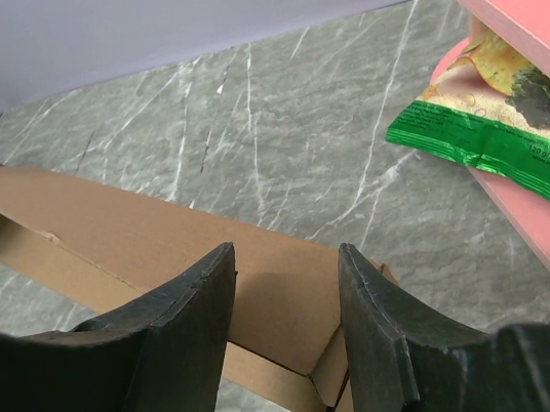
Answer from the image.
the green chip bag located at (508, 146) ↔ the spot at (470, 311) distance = 129 mm
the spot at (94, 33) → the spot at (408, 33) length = 484 mm
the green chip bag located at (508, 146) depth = 275 mm
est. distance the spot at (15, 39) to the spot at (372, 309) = 797 mm
